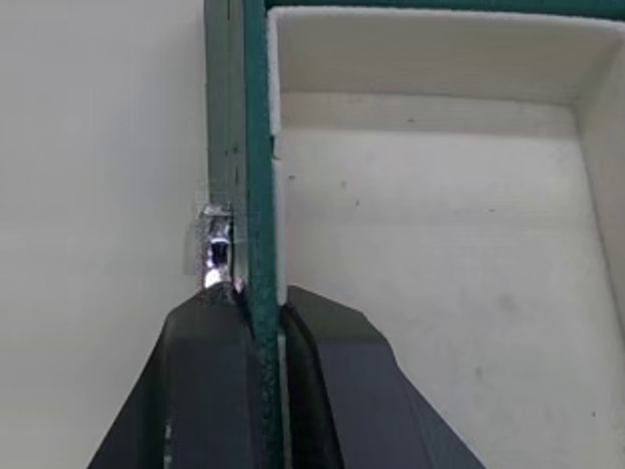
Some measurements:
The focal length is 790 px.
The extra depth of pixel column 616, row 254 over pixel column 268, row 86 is 24 mm.
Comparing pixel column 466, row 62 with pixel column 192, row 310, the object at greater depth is pixel column 466, row 62.
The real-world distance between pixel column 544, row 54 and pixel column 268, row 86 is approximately 53 mm.
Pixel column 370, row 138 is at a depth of 134 mm.
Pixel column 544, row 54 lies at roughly 133 mm from the camera.
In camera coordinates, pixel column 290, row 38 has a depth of 122 mm.
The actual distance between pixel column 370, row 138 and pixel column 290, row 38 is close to 23 mm.
